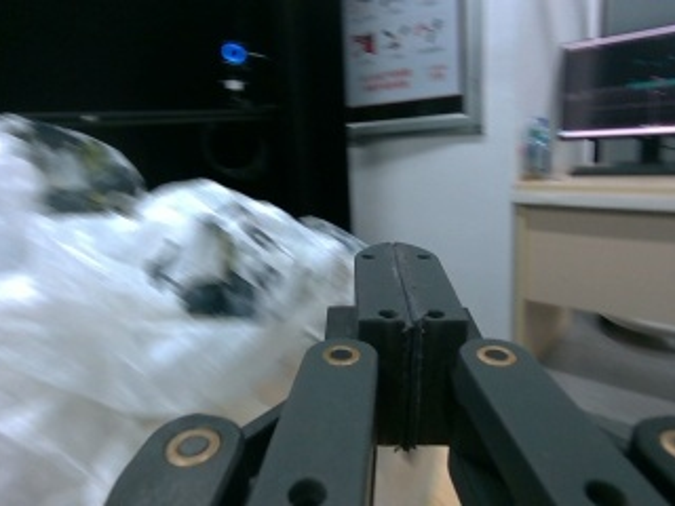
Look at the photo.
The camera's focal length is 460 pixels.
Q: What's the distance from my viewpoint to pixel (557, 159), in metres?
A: 1.66 meters.
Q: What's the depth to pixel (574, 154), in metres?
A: 1.75 meters.
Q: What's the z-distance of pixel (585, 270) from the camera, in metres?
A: 1.41 meters.
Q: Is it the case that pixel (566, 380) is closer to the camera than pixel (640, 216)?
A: No.
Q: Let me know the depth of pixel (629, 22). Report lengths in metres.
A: 1.78 meters.
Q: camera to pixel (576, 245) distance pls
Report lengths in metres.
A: 1.41 meters.
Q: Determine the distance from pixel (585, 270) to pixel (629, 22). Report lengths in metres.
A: 1.12 meters.
